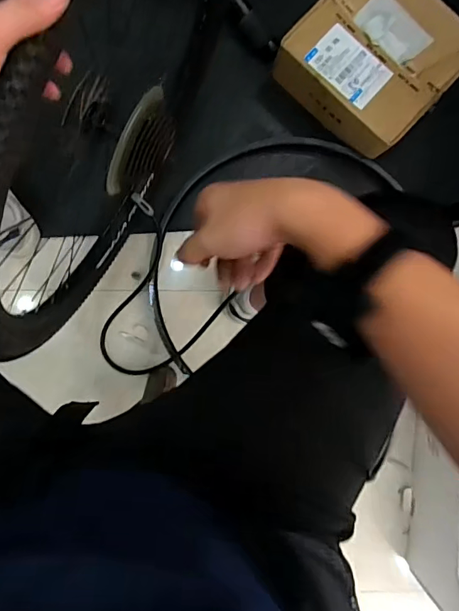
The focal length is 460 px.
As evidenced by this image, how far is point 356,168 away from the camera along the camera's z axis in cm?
91.7

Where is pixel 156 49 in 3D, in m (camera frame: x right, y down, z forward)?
(-0.159, -0.553, 0.952)

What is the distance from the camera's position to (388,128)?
2.718 feet

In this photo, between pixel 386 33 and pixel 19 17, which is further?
pixel 386 33

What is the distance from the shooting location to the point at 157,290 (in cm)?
92.1

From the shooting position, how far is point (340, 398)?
1.535 feet

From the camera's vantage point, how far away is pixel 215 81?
0.910m

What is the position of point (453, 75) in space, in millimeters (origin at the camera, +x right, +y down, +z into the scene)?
(407, -421, 837)

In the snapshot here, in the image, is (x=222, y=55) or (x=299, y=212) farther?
(x=222, y=55)

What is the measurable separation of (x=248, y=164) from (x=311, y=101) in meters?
0.172

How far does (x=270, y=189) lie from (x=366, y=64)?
0.680m

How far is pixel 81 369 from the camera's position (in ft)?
3.032

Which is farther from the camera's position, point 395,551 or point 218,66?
point 395,551

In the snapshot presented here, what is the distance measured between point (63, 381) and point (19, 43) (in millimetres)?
741

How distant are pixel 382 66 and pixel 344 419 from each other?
68.8cm

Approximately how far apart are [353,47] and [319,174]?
237 mm

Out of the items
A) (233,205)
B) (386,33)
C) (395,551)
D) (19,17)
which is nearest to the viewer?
(19,17)

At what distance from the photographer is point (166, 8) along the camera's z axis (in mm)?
936

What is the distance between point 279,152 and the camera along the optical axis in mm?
942

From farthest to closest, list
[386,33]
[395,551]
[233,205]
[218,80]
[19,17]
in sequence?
[395,551] → [218,80] → [386,33] → [233,205] → [19,17]

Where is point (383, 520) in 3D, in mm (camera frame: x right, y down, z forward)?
(324, 452, 1037)

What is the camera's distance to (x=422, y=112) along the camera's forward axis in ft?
2.754

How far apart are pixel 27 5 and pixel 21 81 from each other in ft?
0.148
